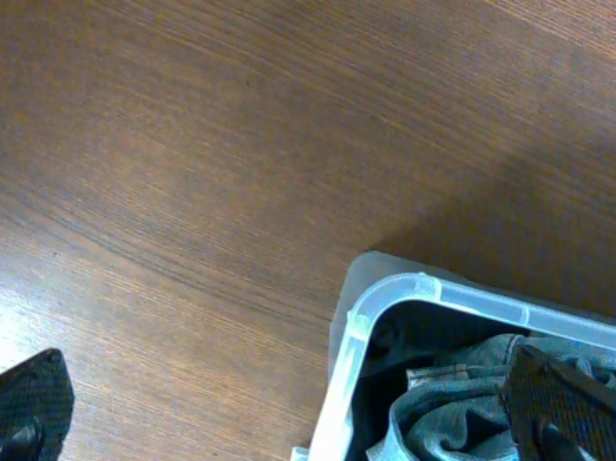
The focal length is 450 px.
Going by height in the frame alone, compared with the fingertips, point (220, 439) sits lower.
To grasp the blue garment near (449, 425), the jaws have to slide right.
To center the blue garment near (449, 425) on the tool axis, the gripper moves 0.074 m to the right and 0.109 m down.
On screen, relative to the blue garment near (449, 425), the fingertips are higher.
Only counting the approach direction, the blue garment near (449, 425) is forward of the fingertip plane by 0.073 m.
